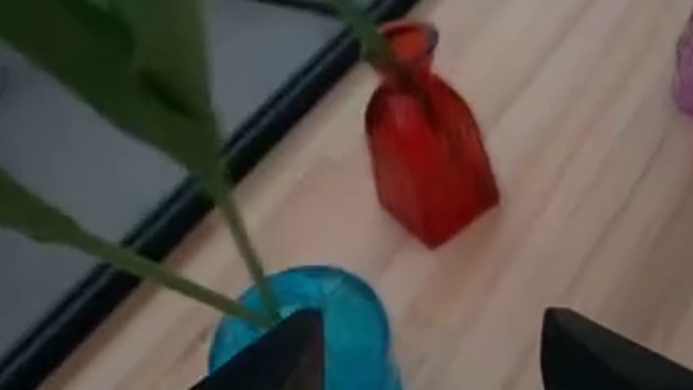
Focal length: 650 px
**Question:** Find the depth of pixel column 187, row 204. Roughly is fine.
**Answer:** 41 cm

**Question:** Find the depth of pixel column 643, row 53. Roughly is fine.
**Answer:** 41 cm

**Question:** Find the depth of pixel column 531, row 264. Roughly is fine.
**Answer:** 33 cm

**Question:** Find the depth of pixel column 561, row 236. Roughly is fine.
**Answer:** 33 cm

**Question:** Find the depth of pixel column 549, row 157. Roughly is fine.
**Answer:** 37 cm

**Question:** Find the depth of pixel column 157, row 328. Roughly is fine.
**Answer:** 37 cm

